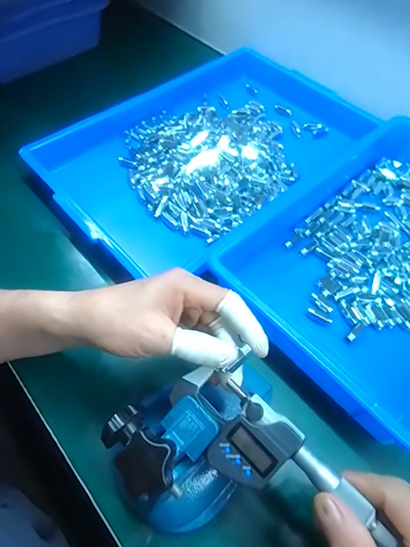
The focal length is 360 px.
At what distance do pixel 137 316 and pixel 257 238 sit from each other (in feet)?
0.619

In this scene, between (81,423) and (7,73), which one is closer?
(81,423)

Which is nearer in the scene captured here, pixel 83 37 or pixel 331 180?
pixel 331 180

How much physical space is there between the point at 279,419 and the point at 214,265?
16.6 cm

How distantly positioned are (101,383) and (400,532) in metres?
0.260

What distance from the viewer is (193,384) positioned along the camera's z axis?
273 millimetres

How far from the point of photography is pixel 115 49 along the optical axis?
721mm

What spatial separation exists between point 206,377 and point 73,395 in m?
0.151

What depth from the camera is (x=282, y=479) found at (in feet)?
1.010

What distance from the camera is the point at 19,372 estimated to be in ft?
1.125

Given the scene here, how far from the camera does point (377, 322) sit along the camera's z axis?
381 millimetres

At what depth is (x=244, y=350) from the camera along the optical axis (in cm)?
27.1

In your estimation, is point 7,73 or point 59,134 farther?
point 7,73

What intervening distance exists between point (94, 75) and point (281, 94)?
1.303ft

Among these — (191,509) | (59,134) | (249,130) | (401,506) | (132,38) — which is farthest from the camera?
(132,38)

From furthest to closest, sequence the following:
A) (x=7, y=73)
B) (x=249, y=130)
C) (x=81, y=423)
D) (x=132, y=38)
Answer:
(x=132, y=38) → (x=7, y=73) → (x=249, y=130) → (x=81, y=423)

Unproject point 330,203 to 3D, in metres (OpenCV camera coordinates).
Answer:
(0.163, -0.091, 0.469)

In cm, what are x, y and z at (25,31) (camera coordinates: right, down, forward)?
(-28.3, -38.0, 56.8)

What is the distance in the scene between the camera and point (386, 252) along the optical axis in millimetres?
425

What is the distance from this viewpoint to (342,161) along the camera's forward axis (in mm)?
448

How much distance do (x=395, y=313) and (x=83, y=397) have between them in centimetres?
33.0

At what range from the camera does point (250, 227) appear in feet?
1.265

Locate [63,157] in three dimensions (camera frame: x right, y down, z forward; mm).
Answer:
(-196, -161, 502)
